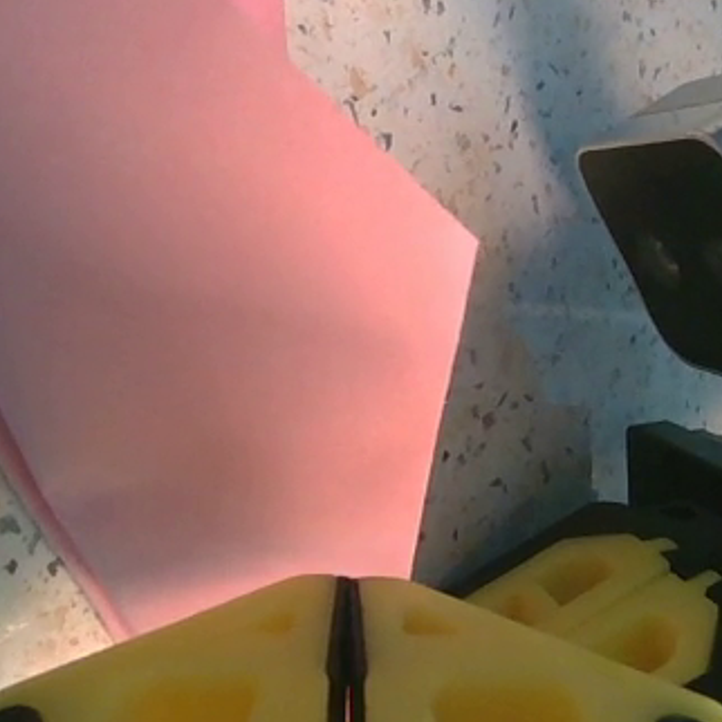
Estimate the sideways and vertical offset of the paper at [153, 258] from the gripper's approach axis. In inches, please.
The gripper should go 0.9in left and 1.2in up.
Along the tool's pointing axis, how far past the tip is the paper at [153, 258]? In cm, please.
Estimated 2.6cm.
